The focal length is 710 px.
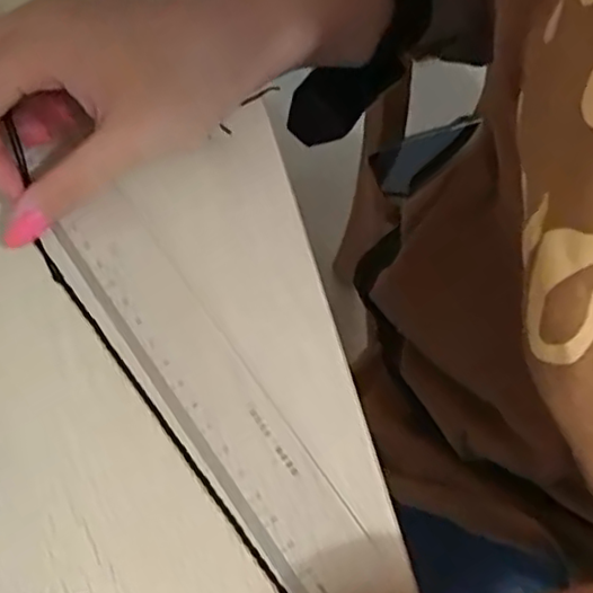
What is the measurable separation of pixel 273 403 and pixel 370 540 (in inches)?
2.31

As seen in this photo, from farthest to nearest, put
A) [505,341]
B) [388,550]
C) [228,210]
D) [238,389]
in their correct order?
1. [505,341]
2. [228,210]
3. [238,389]
4. [388,550]

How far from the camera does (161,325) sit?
0.272m

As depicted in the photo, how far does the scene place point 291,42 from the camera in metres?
0.278

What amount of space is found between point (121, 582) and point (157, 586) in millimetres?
12

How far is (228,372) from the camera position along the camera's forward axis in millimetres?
263

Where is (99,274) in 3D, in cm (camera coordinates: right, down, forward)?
(-7.8, -0.9, 28.1)

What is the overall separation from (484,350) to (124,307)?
18.9 cm

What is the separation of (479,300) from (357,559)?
0.554 feet

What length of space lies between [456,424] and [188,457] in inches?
7.40

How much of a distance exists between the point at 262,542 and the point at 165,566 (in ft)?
0.110

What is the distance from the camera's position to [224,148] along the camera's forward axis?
0.965 ft

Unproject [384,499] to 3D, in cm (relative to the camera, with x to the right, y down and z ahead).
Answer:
(3.1, 7.0, 24.4)

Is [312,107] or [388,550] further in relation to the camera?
[312,107]

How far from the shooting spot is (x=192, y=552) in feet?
0.781

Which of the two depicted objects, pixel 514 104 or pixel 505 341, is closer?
pixel 514 104

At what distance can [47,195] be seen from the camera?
270mm

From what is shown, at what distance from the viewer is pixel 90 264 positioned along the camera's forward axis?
0.925 ft

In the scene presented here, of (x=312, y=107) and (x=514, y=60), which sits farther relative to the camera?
(x=312, y=107)

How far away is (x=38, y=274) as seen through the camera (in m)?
0.281

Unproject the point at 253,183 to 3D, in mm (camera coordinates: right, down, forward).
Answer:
(-18, -46, 291)

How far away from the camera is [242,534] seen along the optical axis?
0.782 feet

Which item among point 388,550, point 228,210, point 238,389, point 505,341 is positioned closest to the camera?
point 388,550
